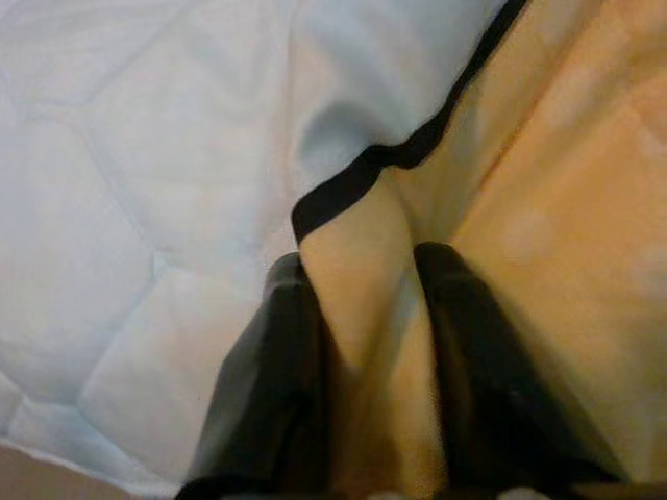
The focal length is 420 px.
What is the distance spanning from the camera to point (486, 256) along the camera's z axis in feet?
0.312

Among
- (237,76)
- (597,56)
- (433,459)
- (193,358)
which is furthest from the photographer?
(237,76)

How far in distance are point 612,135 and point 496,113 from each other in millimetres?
24

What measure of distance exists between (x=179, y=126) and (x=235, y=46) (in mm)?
35

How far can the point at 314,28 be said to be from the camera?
0.081 metres

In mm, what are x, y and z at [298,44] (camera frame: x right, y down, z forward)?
(-7, -41, 83)

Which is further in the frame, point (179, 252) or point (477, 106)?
point (179, 252)

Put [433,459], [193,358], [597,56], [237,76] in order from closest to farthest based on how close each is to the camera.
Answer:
[433,459] → [597,56] → [193,358] → [237,76]

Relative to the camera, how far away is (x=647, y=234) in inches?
3.24

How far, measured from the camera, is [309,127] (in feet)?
0.253

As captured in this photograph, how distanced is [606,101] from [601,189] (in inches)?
0.79

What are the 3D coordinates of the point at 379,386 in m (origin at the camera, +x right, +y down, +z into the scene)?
(0.008, 0.023, 0.072)

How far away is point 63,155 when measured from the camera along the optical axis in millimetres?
166

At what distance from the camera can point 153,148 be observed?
146mm

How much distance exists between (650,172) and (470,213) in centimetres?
3.6

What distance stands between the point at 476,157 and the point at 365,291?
0.047m

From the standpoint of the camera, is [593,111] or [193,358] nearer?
[593,111]

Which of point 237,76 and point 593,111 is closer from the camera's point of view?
point 593,111

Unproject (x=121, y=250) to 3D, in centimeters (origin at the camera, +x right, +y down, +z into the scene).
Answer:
(-7.0, 0.0, 13.9)

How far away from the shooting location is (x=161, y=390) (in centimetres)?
12.5

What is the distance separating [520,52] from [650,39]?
0.99 inches

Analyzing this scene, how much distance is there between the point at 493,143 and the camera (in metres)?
0.098

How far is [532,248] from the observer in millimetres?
92
